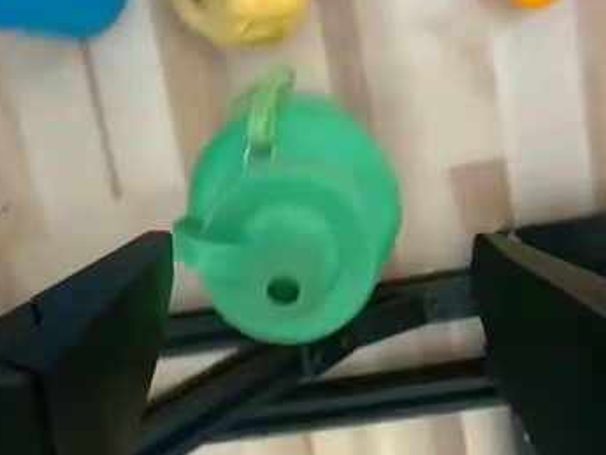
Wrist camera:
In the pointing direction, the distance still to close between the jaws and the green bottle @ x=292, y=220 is 2.9cm.
